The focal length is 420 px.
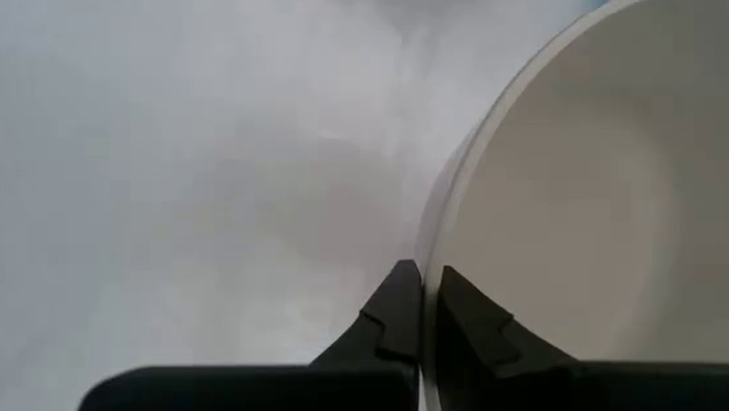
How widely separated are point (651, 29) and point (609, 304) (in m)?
0.098

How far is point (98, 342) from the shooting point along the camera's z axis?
0.936 feet

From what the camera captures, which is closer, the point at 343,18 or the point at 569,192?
the point at 569,192

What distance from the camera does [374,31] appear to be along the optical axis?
339 millimetres

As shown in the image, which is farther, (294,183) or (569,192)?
(294,183)

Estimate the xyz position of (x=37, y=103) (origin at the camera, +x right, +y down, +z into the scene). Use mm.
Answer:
(-206, -64, 273)

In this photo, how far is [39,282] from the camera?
27.5 cm

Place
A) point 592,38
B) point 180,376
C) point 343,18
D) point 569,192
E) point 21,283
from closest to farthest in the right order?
1. point 180,376
2. point 592,38
3. point 569,192
4. point 21,283
5. point 343,18

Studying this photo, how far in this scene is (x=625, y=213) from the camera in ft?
0.502

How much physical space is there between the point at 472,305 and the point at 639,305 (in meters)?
0.121

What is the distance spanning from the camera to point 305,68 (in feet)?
1.060

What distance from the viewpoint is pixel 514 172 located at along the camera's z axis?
0.450ft

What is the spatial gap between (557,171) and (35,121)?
30.5cm

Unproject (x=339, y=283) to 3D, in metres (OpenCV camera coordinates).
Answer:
(-0.019, 0.062, 0.335)

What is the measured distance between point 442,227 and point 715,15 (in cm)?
10.0

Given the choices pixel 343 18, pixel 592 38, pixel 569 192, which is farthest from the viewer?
pixel 343 18

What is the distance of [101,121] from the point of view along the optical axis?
28.3cm

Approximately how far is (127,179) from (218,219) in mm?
64

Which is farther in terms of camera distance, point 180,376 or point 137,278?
point 137,278

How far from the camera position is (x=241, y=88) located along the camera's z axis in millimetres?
309

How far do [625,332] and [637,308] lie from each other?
0.034 feet

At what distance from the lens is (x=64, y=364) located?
0.280 m

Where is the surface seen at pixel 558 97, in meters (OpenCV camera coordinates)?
(0.062, -0.034, 0.131)
